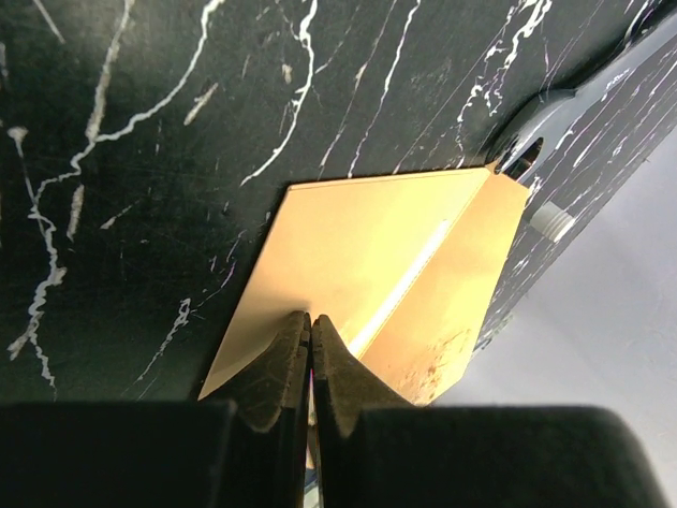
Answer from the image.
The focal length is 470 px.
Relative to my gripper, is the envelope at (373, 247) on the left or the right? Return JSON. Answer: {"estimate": "right"}
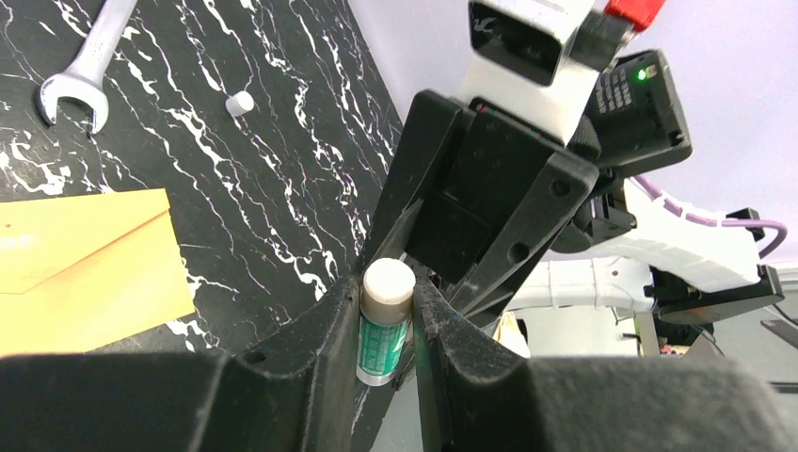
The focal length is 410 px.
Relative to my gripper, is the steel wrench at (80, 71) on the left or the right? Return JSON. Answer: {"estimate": "left"}
